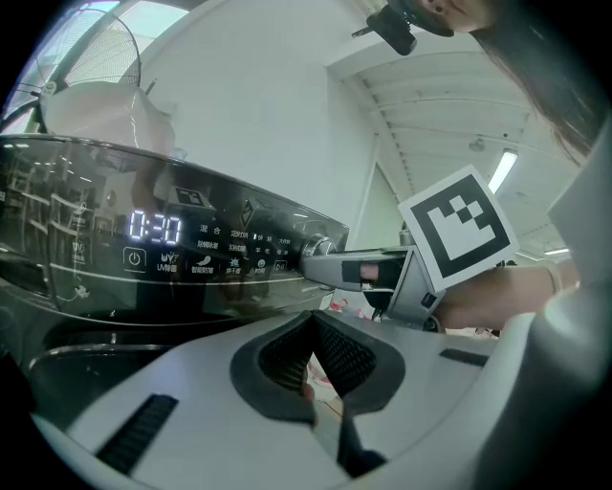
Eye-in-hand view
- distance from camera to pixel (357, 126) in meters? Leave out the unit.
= 1.34
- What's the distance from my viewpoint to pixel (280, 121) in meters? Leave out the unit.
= 0.79
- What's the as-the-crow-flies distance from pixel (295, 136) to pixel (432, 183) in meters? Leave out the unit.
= 3.29
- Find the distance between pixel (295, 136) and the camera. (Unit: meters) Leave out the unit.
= 0.91
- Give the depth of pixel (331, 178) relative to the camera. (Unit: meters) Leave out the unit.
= 1.28
